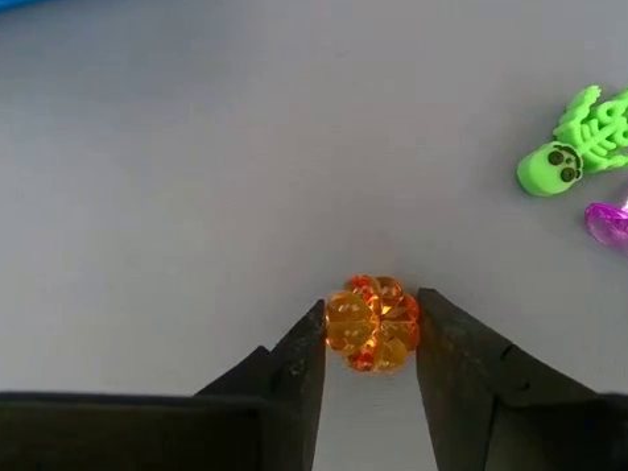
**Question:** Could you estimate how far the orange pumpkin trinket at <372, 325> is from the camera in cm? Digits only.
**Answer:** 9.7

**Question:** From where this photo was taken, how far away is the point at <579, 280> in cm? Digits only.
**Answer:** 10.3

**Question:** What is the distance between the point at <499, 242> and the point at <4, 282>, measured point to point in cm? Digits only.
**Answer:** 13.5

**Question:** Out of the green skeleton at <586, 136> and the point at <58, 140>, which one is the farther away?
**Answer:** point at <58, 140>

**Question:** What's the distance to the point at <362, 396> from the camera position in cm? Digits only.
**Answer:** 10.9

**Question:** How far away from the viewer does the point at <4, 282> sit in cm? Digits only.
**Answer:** 12.0

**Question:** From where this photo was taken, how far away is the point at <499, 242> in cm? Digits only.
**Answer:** 10.5

